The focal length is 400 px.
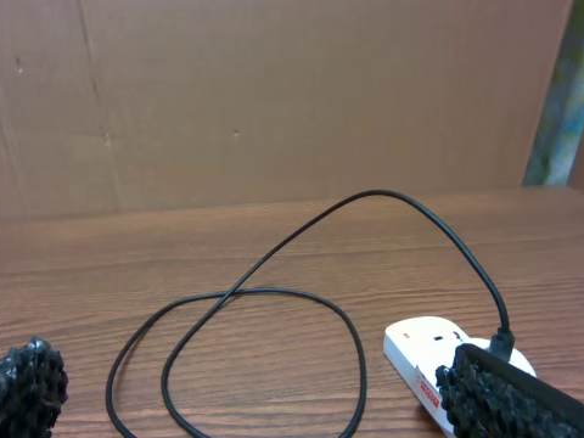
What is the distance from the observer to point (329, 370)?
1.091 feet

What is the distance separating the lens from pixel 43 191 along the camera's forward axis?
0.588 metres

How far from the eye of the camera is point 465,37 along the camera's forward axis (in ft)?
1.905

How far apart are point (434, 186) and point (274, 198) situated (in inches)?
10.55

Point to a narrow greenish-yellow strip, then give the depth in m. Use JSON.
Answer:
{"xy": [573, 84], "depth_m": 0.637}

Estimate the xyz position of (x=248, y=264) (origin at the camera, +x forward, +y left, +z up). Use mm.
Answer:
(477, 53, -55)

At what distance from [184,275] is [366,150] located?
1.141ft

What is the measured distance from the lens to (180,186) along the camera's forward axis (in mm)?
615

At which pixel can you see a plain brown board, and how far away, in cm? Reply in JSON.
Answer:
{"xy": [239, 84], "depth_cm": 56.6}

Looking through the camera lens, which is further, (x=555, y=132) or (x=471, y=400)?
(x=555, y=132)

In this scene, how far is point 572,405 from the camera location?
0.225ft

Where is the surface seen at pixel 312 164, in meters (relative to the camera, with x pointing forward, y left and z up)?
(0.629, -0.030, 0.086)

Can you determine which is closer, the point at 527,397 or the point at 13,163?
the point at 527,397

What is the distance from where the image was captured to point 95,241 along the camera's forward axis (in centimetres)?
52.9

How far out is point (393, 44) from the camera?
571 millimetres

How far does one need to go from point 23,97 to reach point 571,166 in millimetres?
858

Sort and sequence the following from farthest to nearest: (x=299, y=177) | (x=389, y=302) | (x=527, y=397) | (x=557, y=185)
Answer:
(x=557, y=185) → (x=299, y=177) → (x=389, y=302) → (x=527, y=397)

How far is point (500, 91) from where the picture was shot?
623 millimetres

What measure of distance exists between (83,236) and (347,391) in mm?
427
